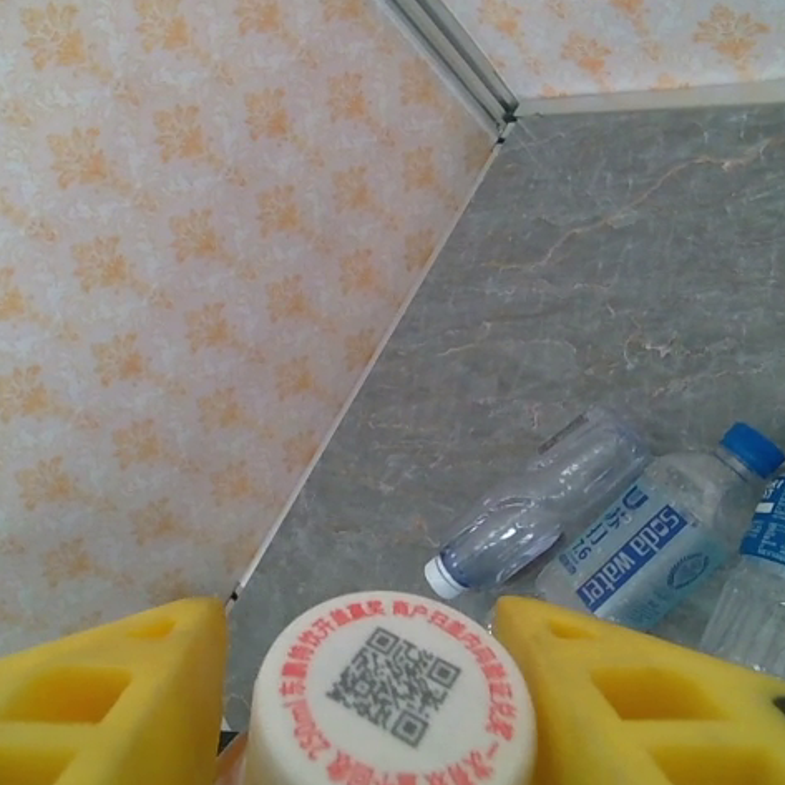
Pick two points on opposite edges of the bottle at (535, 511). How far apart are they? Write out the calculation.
Physical span ≈ 5.2 cm
Edges: (507, 479), (558, 538)
Span in the image = √((558 - 507)² + (538 - 479)²) = 78 px
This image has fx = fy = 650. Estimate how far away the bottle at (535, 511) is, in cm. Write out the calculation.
Depth = focal length · physical span / span in the image = 650 · 5.2 / 78 = 43.3 cm
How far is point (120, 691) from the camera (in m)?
0.070
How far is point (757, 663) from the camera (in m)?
0.313
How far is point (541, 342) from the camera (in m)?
0.561
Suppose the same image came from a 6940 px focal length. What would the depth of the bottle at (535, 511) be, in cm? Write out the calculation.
Depth = focal length · physical span / span in the image = 6940 · 5.2 / 78 = 462.7 cm
